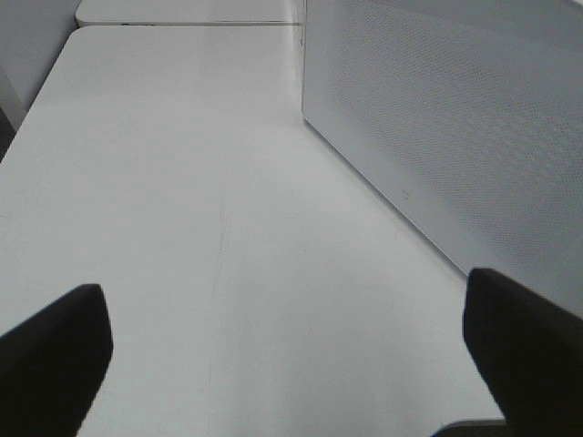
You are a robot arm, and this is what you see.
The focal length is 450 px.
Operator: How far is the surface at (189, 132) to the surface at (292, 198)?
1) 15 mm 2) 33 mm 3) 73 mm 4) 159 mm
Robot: 4
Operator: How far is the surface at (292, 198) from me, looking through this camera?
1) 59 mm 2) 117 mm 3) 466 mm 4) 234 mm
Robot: 3
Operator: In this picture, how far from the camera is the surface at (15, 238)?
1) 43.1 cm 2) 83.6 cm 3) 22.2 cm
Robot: 1
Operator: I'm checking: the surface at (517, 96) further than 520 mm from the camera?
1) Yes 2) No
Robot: 2
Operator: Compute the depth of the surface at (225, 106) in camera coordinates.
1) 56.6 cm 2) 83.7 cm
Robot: 1
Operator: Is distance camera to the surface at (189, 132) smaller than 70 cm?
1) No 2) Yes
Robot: 2
